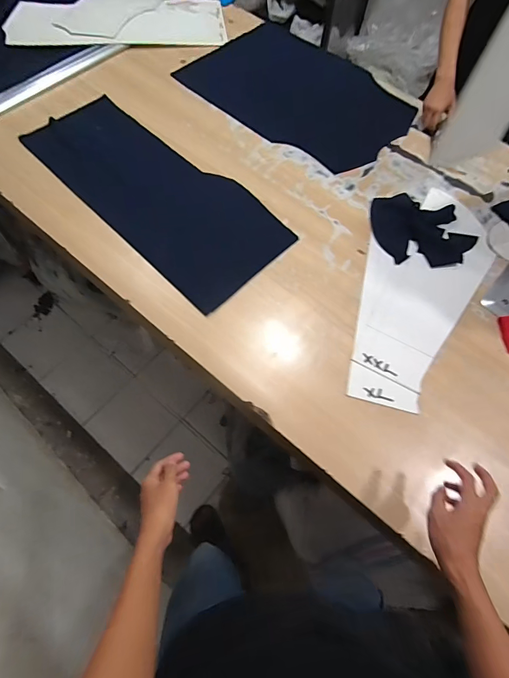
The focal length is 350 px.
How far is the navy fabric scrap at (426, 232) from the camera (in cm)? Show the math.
Edges: (370, 227), (477, 237)
Real span ≈ 30.0 cm
Span in pixels = √((477 − 370)² + (237 − 227)²) = 107 px
Depth = focal length × real span / span in pixels = 350 × 30.0 / 107 = 98.1 cm
